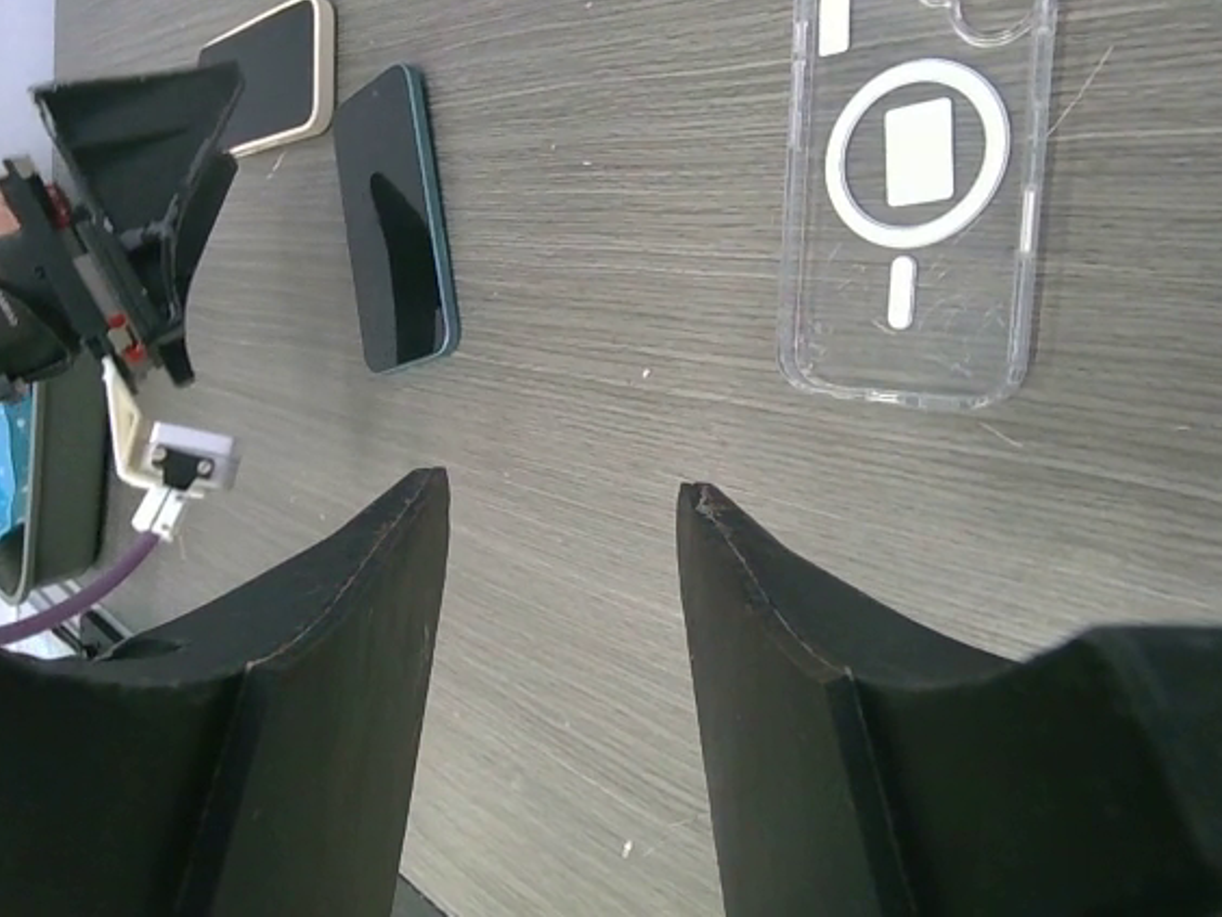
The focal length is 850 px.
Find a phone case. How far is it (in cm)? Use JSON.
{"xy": [921, 109], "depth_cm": 25.5}
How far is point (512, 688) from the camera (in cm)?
38.7
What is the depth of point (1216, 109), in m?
0.21
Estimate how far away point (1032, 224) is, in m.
0.23
